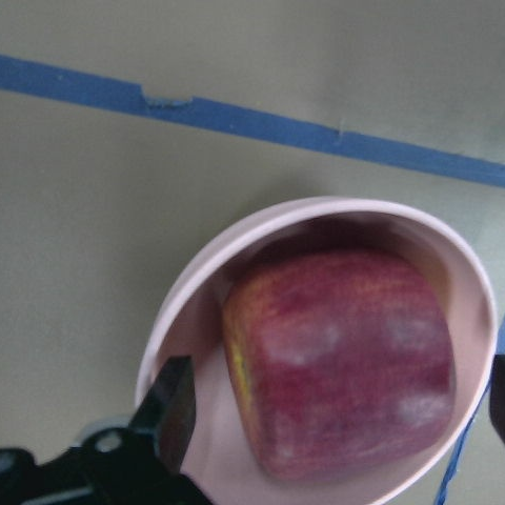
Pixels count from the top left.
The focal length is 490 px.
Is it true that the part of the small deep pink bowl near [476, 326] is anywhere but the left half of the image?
Yes.

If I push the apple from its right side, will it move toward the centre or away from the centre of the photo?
Toward the centre.

